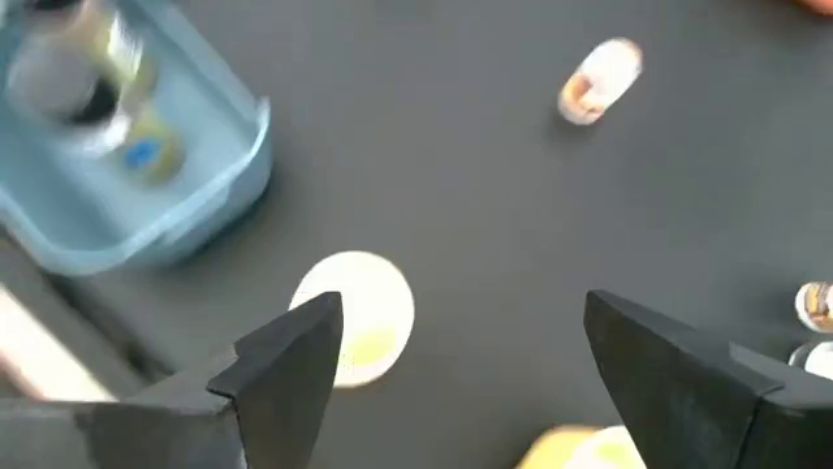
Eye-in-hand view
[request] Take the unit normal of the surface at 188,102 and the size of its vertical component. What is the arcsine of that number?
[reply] 88°.
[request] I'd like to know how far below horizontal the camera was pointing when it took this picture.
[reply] 75°.
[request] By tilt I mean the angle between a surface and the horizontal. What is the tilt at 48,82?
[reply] 5°.
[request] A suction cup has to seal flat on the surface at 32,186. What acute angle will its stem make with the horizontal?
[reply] 6°.
